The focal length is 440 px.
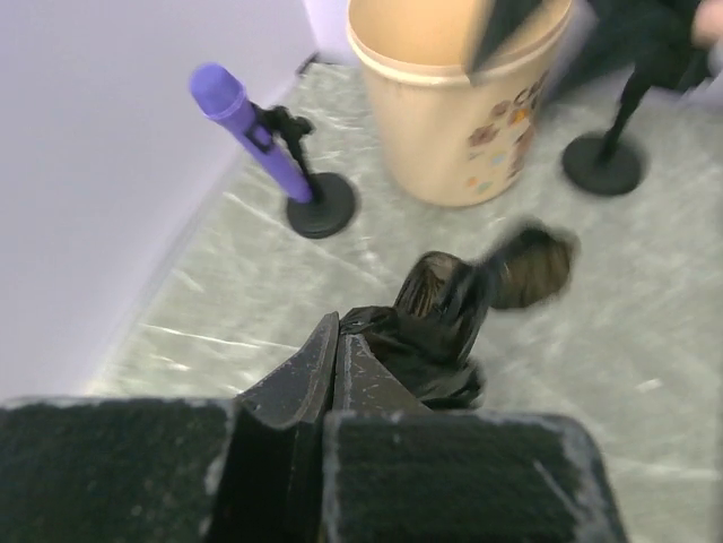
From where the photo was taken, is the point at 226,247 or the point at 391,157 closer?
the point at 391,157

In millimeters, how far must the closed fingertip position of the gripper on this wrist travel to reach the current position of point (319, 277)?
469

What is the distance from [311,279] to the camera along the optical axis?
2.020 feet

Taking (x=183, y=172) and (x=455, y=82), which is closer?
(x=455, y=82)

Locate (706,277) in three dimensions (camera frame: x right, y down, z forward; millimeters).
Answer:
(411, 4, 518)

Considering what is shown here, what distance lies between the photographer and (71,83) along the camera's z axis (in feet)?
1.606

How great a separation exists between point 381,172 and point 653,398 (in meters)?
0.458

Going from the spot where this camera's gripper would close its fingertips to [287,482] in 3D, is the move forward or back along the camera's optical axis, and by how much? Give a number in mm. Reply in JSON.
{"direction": "back", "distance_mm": 95}

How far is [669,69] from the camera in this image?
429mm

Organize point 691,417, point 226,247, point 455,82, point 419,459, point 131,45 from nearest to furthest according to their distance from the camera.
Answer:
1. point 419,459
2. point 455,82
3. point 691,417
4. point 131,45
5. point 226,247

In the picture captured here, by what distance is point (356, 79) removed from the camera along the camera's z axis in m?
0.797

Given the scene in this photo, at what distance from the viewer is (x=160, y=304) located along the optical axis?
0.642 metres

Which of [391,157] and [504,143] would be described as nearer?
[504,143]

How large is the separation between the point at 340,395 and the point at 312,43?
90.2 centimetres

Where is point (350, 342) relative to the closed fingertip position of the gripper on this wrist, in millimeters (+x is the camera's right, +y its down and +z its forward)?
(3, 0, -33)

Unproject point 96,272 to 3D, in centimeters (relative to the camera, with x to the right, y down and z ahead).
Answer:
(-35.9, -0.3, 59.8)

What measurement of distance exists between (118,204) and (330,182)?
29.7 centimetres

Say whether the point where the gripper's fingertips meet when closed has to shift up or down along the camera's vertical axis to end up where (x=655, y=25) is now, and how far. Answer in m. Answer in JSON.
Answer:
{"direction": "up", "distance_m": 0.141}

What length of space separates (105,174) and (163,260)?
16.4 cm

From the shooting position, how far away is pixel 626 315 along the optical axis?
51.5cm

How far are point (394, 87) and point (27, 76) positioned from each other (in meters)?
0.377

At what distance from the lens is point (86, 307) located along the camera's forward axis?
598 millimetres

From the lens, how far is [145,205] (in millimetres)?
639

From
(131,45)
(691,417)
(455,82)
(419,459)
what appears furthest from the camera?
(131,45)

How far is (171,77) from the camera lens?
0.605 m

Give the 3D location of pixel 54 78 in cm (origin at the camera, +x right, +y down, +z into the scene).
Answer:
(-33.0, -21.1, 47.3)

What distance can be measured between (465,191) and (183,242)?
437mm
